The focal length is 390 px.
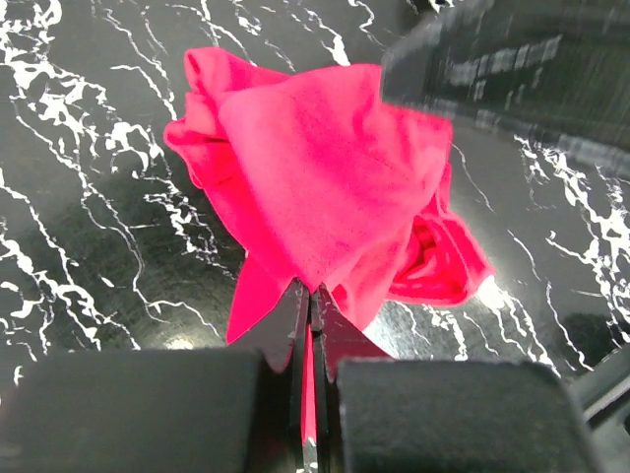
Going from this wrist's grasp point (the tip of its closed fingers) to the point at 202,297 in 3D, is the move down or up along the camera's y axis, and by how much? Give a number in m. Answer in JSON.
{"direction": "down", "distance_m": 0.025}

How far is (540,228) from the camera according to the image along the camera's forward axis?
343 mm

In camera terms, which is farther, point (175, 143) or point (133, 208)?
point (133, 208)

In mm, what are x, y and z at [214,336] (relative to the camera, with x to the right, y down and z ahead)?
(-80, 76, 301)

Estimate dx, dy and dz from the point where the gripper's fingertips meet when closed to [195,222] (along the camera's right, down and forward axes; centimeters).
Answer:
(-9.4, -3.3, 15.5)

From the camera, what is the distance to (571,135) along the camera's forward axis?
0.08 metres

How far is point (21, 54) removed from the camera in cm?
29.4

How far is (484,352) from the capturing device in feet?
1.08

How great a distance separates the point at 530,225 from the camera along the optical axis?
342 mm

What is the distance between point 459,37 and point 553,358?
13.69 inches

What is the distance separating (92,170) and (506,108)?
0.997ft

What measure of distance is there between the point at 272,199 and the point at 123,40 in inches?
9.15

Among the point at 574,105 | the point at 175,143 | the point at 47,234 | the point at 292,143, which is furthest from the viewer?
the point at 47,234

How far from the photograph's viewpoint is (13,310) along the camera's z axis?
28.3 cm

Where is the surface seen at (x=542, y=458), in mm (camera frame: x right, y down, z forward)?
(17, 17, 29)

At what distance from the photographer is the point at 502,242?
338 mm

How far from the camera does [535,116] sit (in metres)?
0.08

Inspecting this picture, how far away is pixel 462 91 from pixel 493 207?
0.925 ft

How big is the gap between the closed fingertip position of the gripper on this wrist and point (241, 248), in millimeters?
169

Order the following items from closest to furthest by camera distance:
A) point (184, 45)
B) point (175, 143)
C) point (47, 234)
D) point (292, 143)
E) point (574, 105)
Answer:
1. point (574, 105)
2. point (292, 143)
3. point (175, 143)
4. point (47, 234)
5. point (184, 45)

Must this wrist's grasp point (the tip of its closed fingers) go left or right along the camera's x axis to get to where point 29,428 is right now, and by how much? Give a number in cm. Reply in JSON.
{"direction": "left", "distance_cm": 2.1}

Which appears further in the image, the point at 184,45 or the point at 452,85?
the point at 184,45

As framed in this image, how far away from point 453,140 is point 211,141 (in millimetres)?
208

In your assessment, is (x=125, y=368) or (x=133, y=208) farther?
(x=133, y=208)

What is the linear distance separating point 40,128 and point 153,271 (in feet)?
0.46

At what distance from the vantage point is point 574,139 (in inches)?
3.04

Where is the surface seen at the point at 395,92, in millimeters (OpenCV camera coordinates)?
(19, -36, 92)
